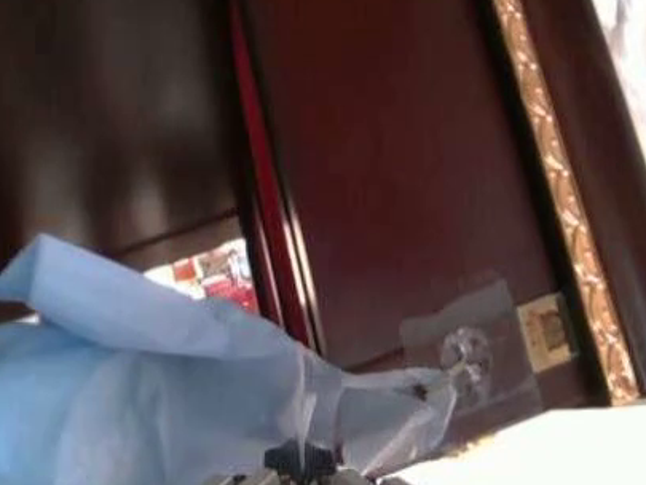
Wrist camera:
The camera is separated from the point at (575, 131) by 28.5cm.
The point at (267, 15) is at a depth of 29.8cm.
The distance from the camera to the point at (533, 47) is 29.3cm.
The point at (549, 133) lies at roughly 28.5cm from the camera.
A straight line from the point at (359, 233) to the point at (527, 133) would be 9.8cm long.
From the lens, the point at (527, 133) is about 29.3cm away.
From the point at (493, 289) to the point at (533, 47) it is 9.9cm.
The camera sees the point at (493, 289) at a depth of 28.4cm.
